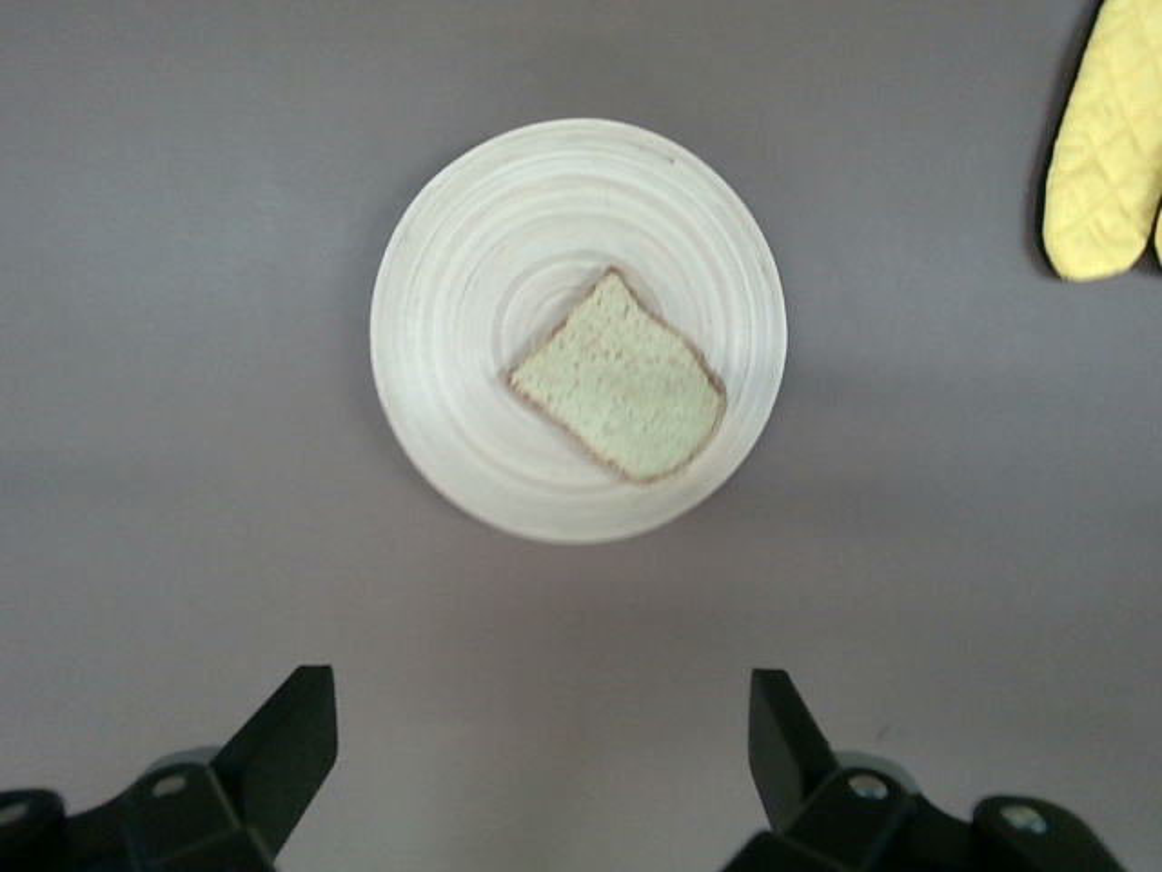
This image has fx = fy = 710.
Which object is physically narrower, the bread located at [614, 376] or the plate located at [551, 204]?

the bread

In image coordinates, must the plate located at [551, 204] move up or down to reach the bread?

down

